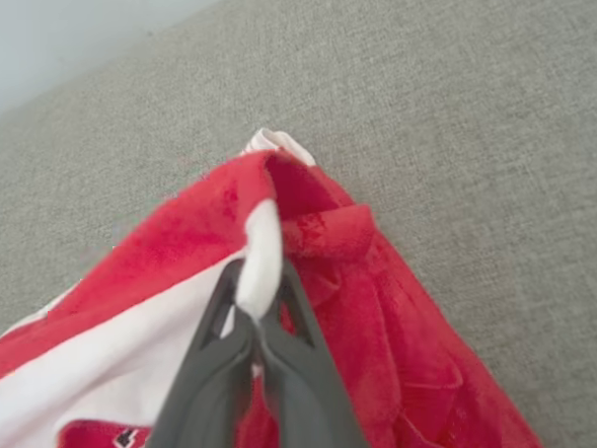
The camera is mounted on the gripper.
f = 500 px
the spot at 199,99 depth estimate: 21.9 cm
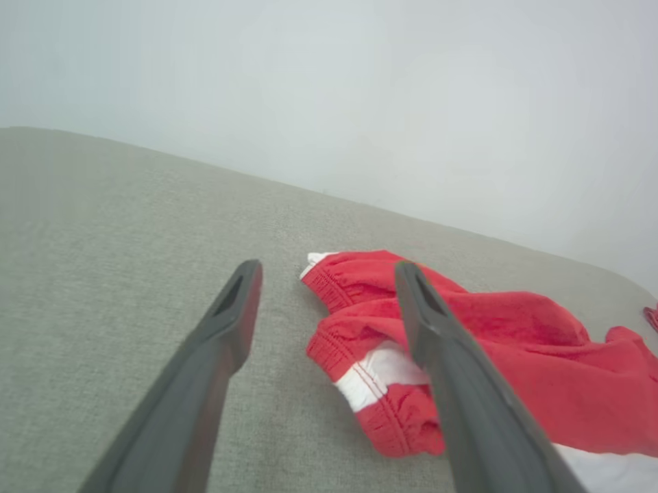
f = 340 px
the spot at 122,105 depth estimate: 51.6 cm
